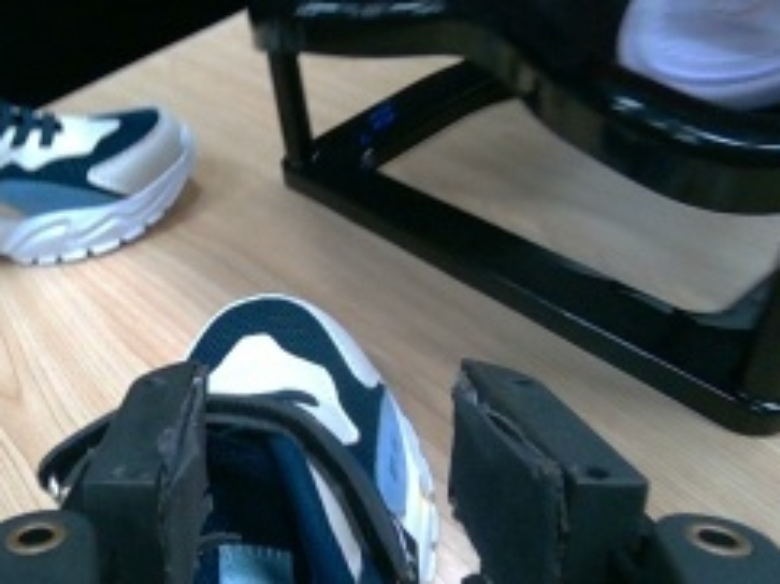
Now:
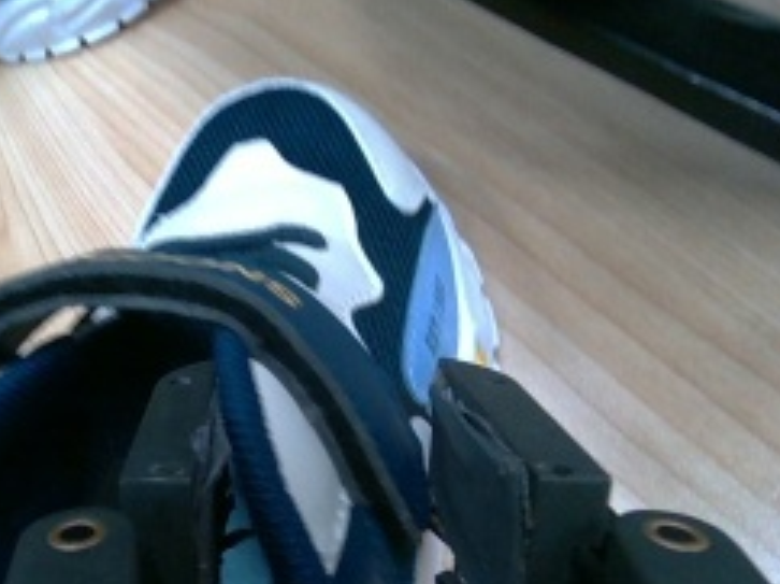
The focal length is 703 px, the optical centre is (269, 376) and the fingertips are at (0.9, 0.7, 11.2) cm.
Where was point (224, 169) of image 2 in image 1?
[236, 351]
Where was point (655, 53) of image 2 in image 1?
[526, 289]
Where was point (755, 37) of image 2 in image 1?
[590, 283]
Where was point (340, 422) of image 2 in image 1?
[353, 496]
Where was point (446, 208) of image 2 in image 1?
[390, 389]
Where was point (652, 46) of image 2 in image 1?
[524, 285]
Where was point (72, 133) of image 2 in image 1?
[79, 321]
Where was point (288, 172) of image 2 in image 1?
[285, 356]
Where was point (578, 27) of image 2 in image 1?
[474, 269]
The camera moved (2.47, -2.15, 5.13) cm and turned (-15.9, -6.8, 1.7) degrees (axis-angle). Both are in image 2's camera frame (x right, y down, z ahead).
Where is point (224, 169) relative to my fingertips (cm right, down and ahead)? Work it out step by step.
In image 1: (236, 351)
Lens distortion: small
Corrected for the turn = (236, 351) rotated by (15.9, 6.8, -1.7) degrees = (317, 148)
Parallax in x = 317 - 224 = 93 px
Pixels from centre = 317 - 269 = 48 px
Depth = (focal length · move right - pixels from centre · move ahead) / parallax = (703 · 2.47 - 48 · 5.13) / 93 = (1736.41 - 246.24) / 93 = 1490.17 / 93 = 16.0 cm
Right of the camera = (x - centre x) · depth / focal length = (224 - 269) · 16.0 / 703 = -1.0 cm
Down from the camera = (y - centre y) · depth / focal length = (169 - 376) · 16.0 / 703 = -4.7 cm
Offset = (right, down, depth) - fingertips = (-1.0, -4.7, 16.0) - (0.9, 0.7, 11.2) = (-1.9, -5.4, 4.8) cm
If I closed now, would that point be between the fingertips? no
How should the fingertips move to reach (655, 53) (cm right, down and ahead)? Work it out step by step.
In image 1: (526, 289)
Lens distortion: small
Corrected for the turn = (526, 289) rotated by (15.9, 6.8, -1.7) degrees = (646, 56)
Parallax in x = 646 - 655 = -9 px, too small to triangulate
Depth by eye ≈ 19.5 cm
Right of the camera ≈ 10.8 cm
Down from the camera ≈ -9.1 cm
Offset = (right, down, depth) - fingertips = (10.8, -9.1, 19.5) - (0.9, 0.7, 11.2) = (9.9, -9.8, 8.3) cm
If I closed now, would that point be between the fingertips? no
